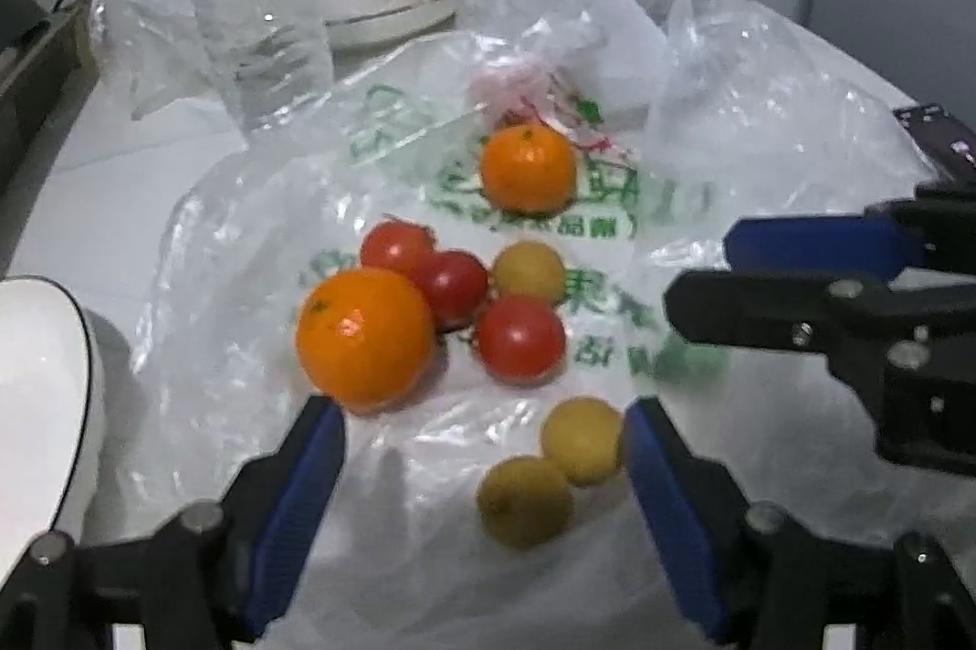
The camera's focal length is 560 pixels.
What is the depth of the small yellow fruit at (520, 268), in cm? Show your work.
Real size ≈ 2.5 cm
Edge pixels: (493, 264), (565, 276)
Size in the image = √((565 - 493)² + (276 - 264)²) = 73 px
Depth = focal length × real size / size in the image = 560 × 2.5 / 73 = 19.2 cm
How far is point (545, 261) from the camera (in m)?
0.19
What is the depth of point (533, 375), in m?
0.17
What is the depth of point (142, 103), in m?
0.36
